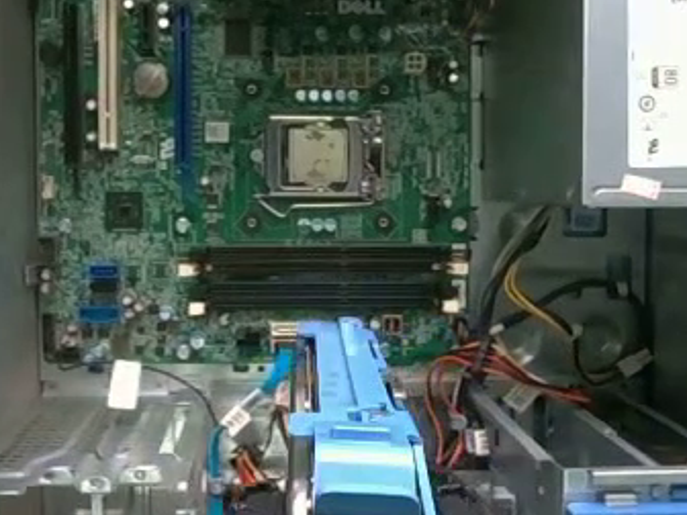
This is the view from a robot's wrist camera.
How far from the drive cage at [616, 438] is the surface at [60, 66]?
14 inches
Is the surface at [487, 191] located more distant from the camera compared to the drive cage at [616, 438]?
yep
how far between the surface at [203, 466] and the surface at [140, 25]
9 inches
I want to know how far the surface at [46, 454] is from the camera.
14 inches
From where this photo was taken, how far away is the surface at [140, 25]?
17 inches
Please tell me whether the surface at [473, 119] or the surface at [203, 466] is farther from the camera.
the surface at [473, 119]
Now find how far the surface at [232, 164] is from the surface at [487, 191].
6 inches
